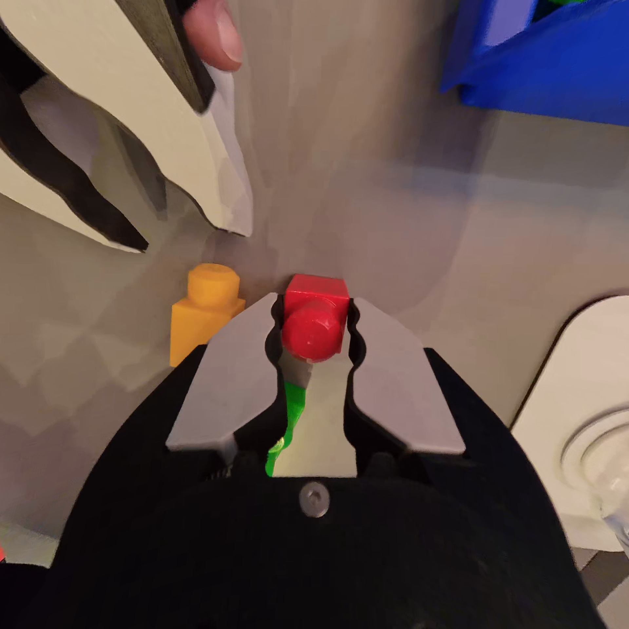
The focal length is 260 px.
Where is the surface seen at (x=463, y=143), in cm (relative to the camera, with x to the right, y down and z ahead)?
(7.7, -8.8, 13.6)

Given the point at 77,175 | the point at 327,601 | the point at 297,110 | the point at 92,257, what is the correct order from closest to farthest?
the point at 327,601 → the point at 77,175 → the point at 297,110 → the point at 92,257

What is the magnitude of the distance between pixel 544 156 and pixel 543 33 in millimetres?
97

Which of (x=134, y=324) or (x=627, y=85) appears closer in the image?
(x=627, y=85)

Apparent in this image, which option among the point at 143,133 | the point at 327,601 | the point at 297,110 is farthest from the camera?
the point at 297,110

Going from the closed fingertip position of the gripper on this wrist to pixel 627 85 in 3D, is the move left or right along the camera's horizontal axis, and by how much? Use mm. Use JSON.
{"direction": "right", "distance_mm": 104}

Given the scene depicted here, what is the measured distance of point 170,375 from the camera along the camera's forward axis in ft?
0.268

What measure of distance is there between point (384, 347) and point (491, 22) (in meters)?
0.107

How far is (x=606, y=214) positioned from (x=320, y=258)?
0.160 metres

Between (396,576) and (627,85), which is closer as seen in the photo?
(396,576)

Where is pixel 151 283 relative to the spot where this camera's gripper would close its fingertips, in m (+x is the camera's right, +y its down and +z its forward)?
(-0.103, -0.012, 0.020)

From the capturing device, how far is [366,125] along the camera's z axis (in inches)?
5.29

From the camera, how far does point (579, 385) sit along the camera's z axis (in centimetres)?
18.0

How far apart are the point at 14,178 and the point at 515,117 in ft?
0.700

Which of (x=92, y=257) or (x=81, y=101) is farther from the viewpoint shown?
(x=92, y=257)

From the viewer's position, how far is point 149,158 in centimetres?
14.1

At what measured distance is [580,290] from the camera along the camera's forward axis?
16.1 cm

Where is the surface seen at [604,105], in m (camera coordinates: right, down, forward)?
(0.119, -0.086, 0.108)

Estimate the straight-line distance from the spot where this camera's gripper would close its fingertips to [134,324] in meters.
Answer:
0.125

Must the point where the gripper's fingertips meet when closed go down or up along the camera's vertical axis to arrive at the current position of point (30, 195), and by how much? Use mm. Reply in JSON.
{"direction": "up", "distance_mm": 36}

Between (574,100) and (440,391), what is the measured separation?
0.132m

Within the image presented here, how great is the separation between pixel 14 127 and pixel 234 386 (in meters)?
0.108

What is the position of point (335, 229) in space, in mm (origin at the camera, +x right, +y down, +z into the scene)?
(12, -49, 152)

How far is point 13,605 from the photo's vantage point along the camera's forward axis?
8.19 inches

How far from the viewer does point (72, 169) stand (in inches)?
4.01

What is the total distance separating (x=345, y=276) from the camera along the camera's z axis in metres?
0.162

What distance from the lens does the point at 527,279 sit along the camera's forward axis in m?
0.160
